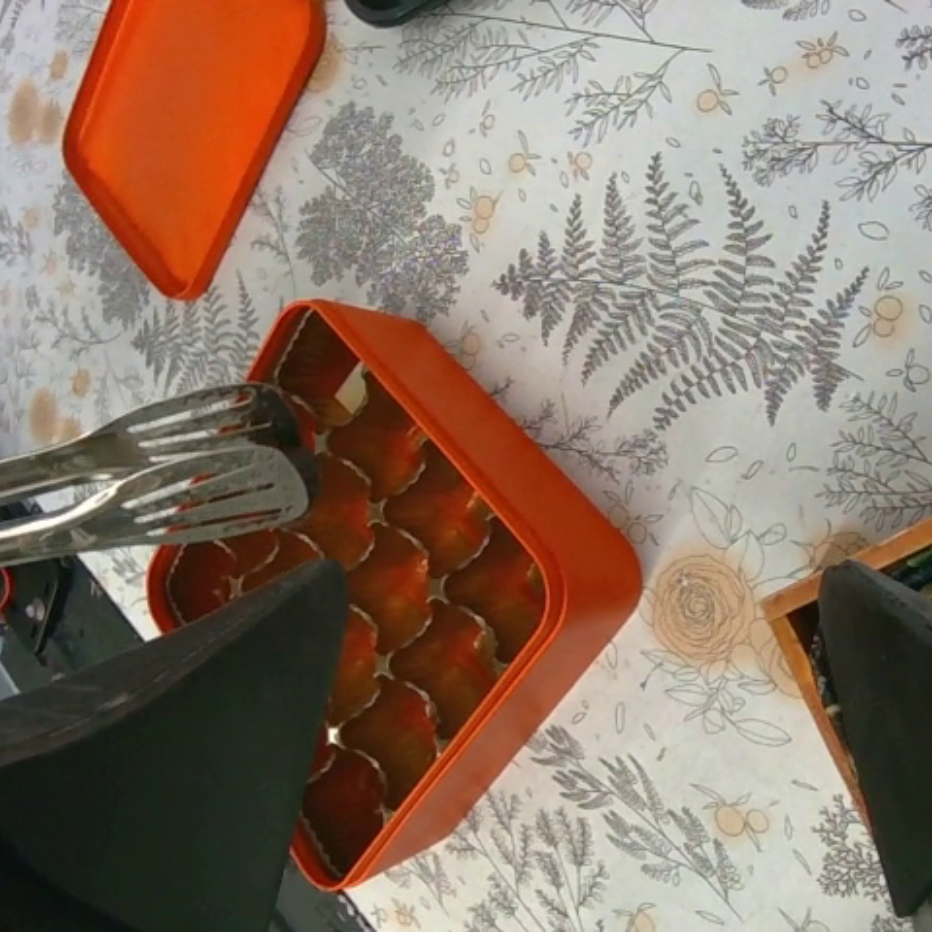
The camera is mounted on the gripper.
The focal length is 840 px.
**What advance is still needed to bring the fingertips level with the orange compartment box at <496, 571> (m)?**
That'd be 0.096 meters.

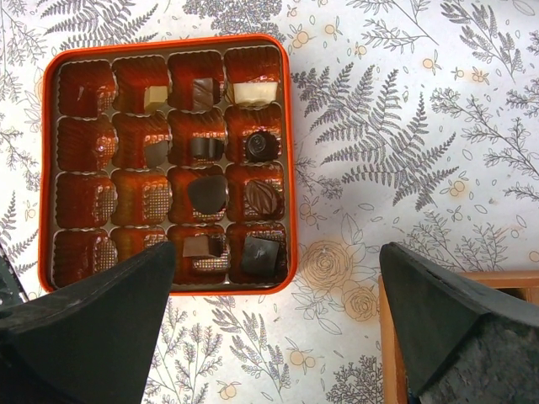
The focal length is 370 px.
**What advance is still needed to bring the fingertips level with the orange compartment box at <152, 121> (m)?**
That'd be 0.157 meters.

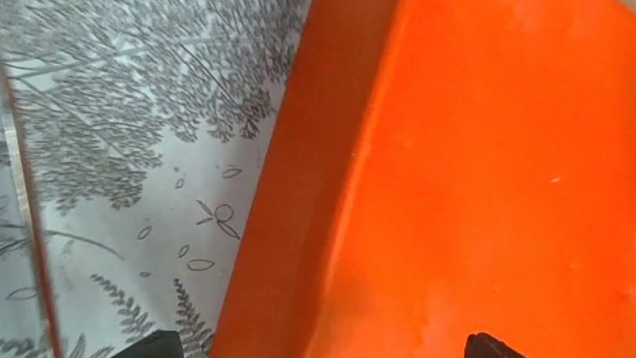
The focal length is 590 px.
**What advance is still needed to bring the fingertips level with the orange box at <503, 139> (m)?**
That'd be 0.075 meters.

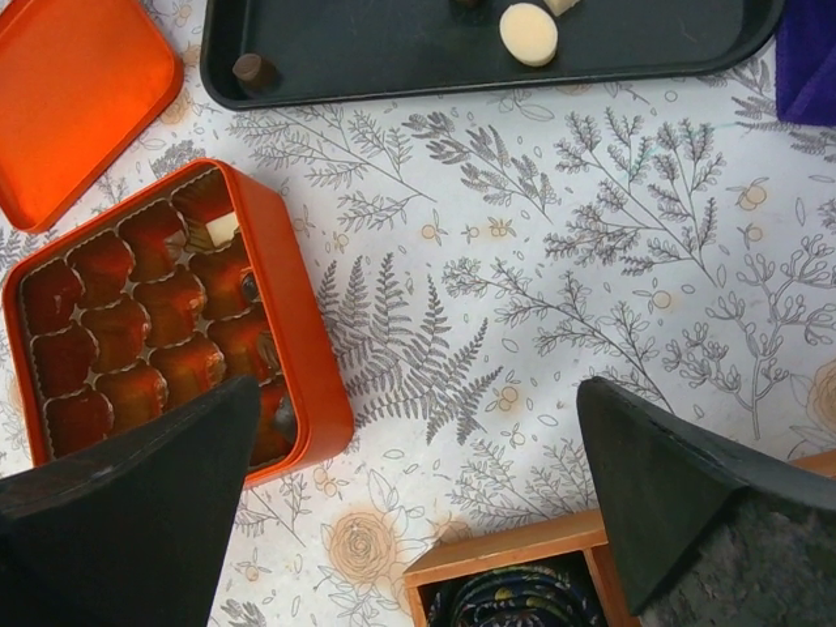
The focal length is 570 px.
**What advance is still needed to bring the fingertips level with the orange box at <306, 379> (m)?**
That'd be 0.088 meters.

